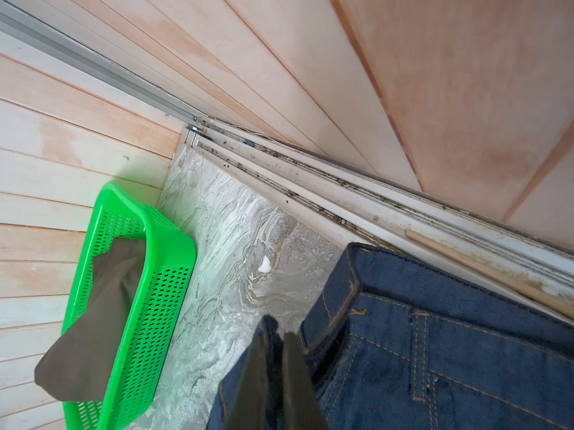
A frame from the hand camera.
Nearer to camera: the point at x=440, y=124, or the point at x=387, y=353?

It looks like the point at x=440, y=124 is nearer.

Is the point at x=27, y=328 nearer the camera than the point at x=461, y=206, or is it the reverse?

The closer one is the point at x=461, y=206.

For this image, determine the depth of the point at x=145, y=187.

It's 19.6 in away.

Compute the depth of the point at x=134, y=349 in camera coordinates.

Estimated at 12.9 in.

